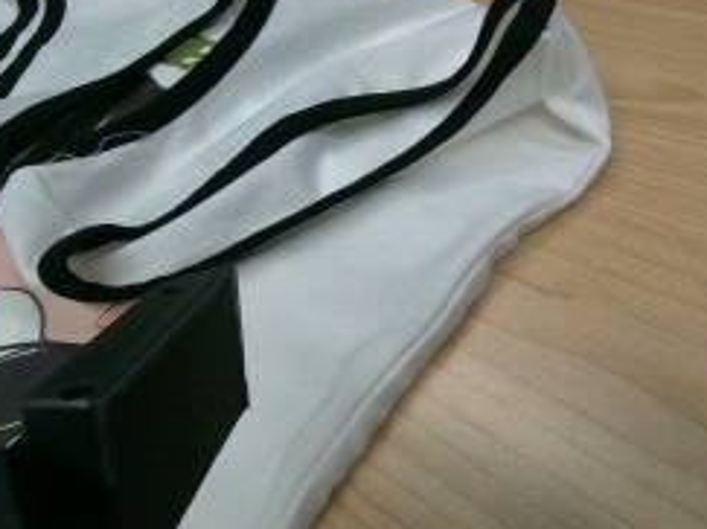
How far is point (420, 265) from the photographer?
16.8 cm

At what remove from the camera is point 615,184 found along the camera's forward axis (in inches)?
7.01

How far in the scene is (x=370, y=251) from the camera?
17.6cm

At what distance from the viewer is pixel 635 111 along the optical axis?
196 millimetres

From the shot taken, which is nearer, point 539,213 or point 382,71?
point 539,213

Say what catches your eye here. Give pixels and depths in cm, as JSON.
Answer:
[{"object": "fabric", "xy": [402, 245], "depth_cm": 17.5}]

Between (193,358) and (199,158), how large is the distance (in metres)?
0.147

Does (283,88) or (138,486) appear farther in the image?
(283,88)

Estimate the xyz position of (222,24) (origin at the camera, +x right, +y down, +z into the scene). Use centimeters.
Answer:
(-5.4, -10.1, 27.2)

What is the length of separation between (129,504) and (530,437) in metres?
0.091

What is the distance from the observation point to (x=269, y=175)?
20.0cm

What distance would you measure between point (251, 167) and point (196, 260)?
0.034 meters

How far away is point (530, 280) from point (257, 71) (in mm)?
127

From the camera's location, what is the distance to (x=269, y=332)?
6.56 inches

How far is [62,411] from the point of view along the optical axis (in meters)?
0.066

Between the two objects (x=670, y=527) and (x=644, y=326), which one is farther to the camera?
(x=644, y=326)

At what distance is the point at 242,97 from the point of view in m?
0.230

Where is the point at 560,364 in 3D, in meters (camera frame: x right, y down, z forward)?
(0.049, 0.024, 0.145)
